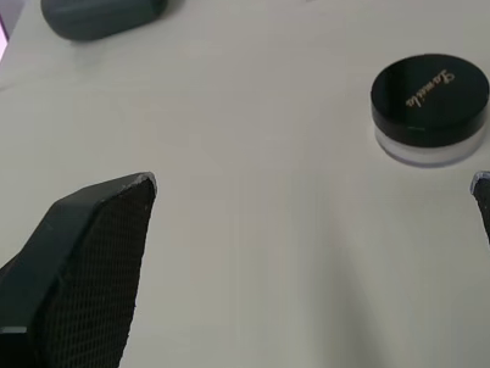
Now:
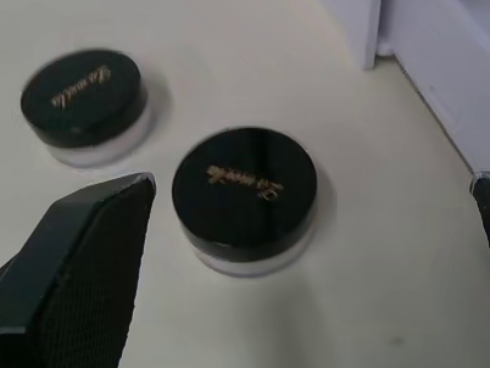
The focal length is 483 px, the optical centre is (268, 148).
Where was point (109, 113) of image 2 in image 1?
[453, 101]
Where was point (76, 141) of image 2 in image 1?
[424, 129]
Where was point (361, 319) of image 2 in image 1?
out of view
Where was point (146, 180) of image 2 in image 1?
on the gripper
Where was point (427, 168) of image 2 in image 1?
out of view
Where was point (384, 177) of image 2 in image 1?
out of view
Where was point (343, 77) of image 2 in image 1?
out of view
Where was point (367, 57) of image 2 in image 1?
out of view
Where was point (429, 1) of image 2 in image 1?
out of view
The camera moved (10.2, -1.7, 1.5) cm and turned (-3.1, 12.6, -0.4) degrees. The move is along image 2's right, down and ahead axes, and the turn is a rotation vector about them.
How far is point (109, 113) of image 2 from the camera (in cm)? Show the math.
In image 1: (453, 101)
Lens distortion: small
With the camera's turn undone = (453, 101) rotated by (3.1, -12.6, 0.4) degrees = (340, 79)
Disparity in x = 340 - 109 = 231 px
Pixels from centre = 340 - 268 = 72 px
Depth = (focal length · move right - pixels from centre · move ahead) / disparity = (483 · 10.2 - 72 · 1.5) / 231 = (4926.6 - 108) / 231 = 4818.6 / 231 = 20.9 cm
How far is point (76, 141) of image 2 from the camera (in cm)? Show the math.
In image 1: (424, 129)
Lens distortion: small
With the camera's turn undone = (424, 129) rotated by (3.1, -12.6, 0.4) degrees = (313, 105)
Disparity in x = 313 - 76 = 237 px
Pixels from centre = 313 - 268 = 45 px
Depth = (focal length · move right - pixels from centre · move ahead) / disparity = (483 · 10.2 - 45 · 1.5) / 237 = (4926.6 - 67.5) / 237 = 4859.1 / 237 = 20.5 cm
